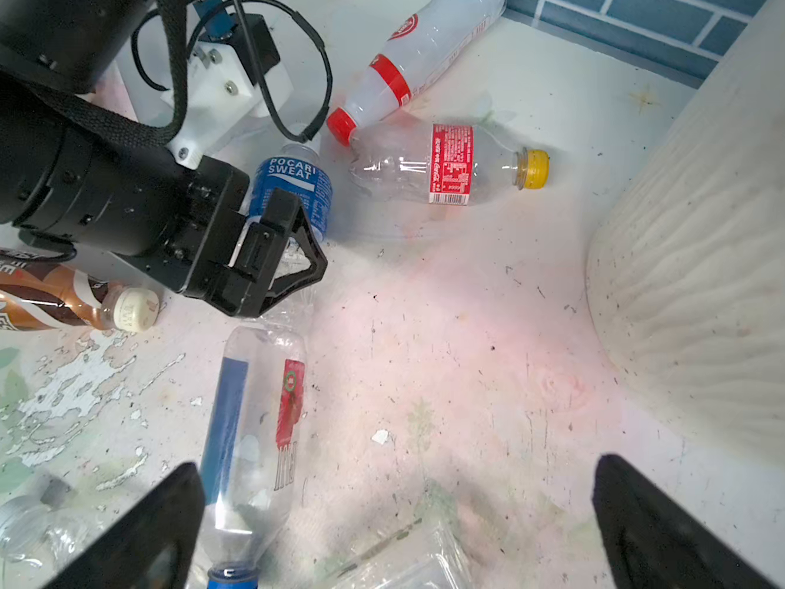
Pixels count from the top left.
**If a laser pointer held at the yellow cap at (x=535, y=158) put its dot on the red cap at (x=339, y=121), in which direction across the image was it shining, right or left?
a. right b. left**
b.

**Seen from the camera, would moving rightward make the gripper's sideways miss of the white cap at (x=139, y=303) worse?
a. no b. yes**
b.

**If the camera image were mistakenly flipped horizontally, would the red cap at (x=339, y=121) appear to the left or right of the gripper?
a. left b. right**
b.

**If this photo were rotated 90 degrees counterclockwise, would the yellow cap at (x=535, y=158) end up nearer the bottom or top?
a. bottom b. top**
b.

